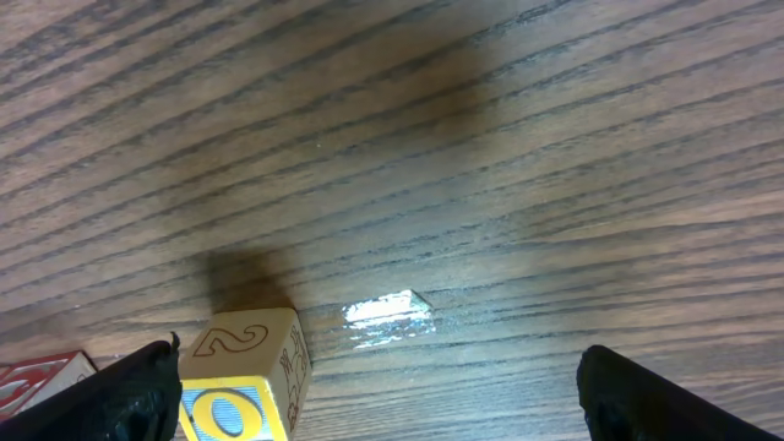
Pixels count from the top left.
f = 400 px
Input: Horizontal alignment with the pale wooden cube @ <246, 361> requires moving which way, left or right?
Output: left
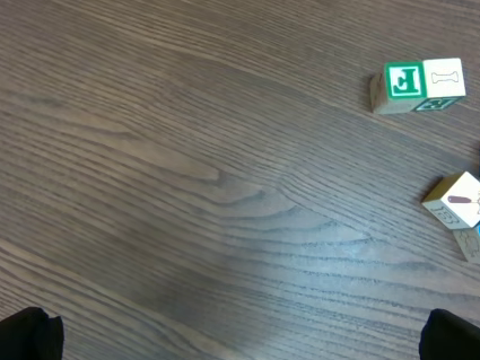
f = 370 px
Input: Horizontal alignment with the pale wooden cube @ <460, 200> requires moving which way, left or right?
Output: right
